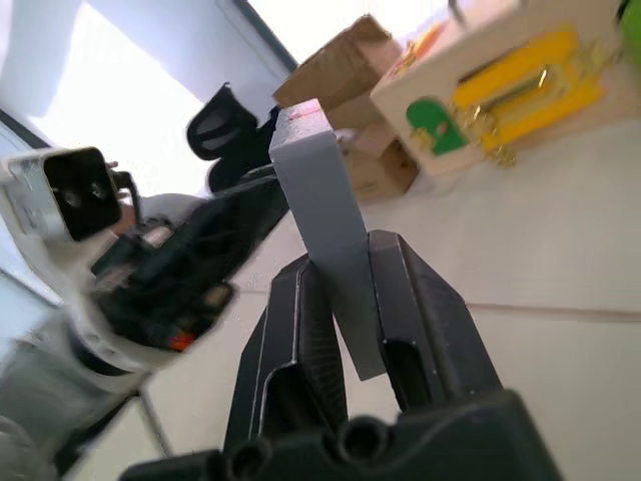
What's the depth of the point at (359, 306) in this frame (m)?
0.096 m.

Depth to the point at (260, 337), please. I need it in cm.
7.1 cm.

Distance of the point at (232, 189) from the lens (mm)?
161 mm.

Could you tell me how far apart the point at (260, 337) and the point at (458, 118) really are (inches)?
15.3 in.

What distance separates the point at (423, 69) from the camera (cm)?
38.7 cm.

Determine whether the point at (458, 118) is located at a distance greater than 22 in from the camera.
No.

